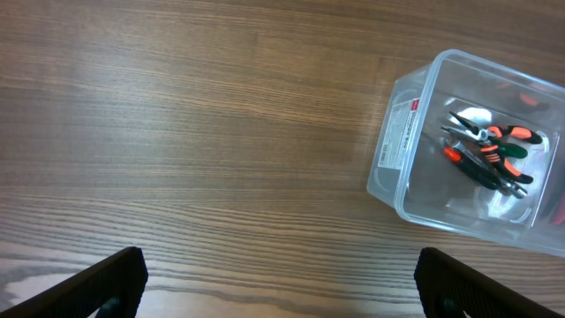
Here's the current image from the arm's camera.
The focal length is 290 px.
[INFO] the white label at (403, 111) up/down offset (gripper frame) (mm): down 23
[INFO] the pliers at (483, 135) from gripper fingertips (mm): 414
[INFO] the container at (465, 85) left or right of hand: right
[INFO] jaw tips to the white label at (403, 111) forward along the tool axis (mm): 251
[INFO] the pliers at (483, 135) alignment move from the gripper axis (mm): right 278, down 70
